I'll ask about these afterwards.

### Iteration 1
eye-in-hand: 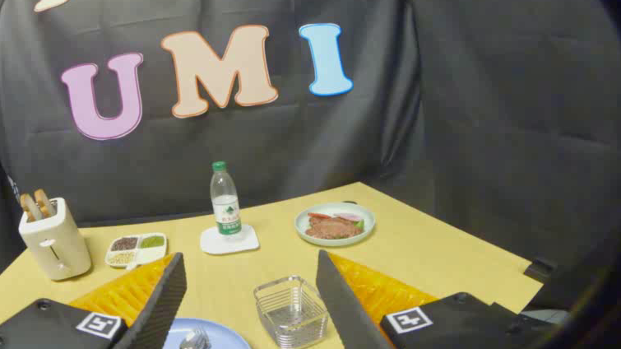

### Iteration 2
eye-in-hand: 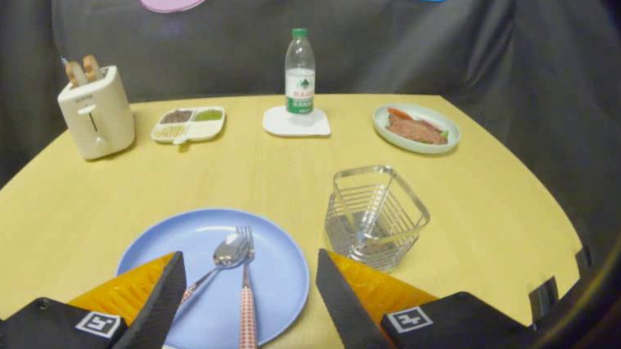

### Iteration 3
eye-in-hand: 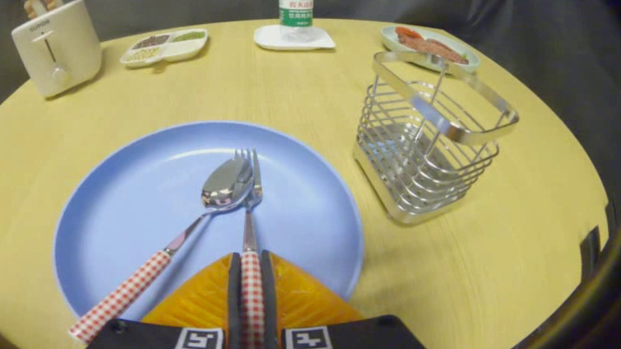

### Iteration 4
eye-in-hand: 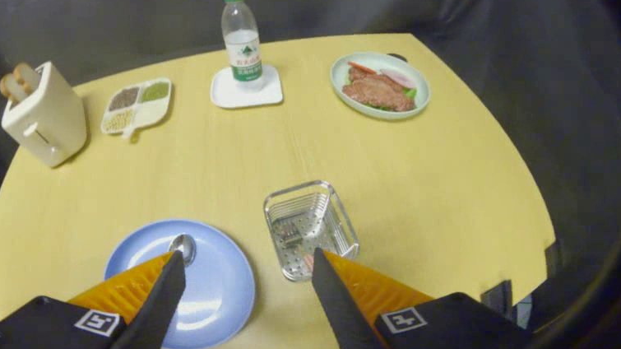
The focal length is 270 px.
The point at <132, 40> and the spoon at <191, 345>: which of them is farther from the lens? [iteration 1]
Of the pair the point at <132, 40> and the spoon at <191, 345>, the one farther out is the point at <132, 40>.
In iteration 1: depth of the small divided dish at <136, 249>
From where the picture was taken, the small divided dish at <136, 249> is about 53.0 cm away.
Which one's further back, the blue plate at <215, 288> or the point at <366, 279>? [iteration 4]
Of the blue plate at <215, 288> and the point at <366, 279>, the one sitting further away is the blue plate at <215, 288>.
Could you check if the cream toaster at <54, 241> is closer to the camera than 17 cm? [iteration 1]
No
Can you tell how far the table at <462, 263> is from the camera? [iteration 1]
The table at <462, 263> has a depth from the camera of 46.2 cm.
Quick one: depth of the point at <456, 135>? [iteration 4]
The point at <456, 135> appears at a camera distance of 44.9 cm.
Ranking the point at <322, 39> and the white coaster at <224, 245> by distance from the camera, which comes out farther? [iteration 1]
Of the point at <322, 39> and the white coaster at <224, 245>, the one with the larger depth is the point at <322, 39>.
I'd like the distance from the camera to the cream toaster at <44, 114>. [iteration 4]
Seen from the camera, the cream toaster at <44, 114> lies at a depth of 28.1 cm.
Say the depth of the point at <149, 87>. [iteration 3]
Judging by eye, the point at <149, 87> is 30.6 cm from the camera.
